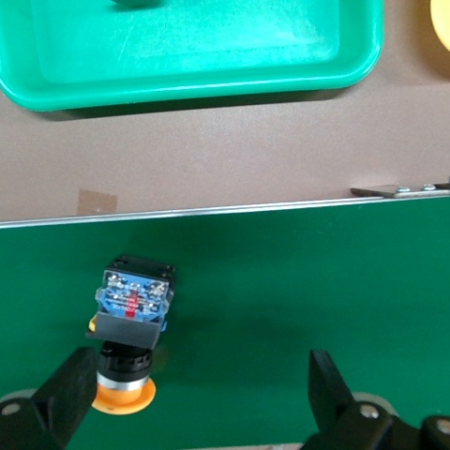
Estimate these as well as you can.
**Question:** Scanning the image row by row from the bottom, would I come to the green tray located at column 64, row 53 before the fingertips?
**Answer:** no

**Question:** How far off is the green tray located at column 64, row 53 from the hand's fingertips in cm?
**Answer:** 22.8

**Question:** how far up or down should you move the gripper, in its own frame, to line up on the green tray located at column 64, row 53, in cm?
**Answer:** up: 17.0

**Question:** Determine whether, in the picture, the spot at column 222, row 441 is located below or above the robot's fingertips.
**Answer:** below

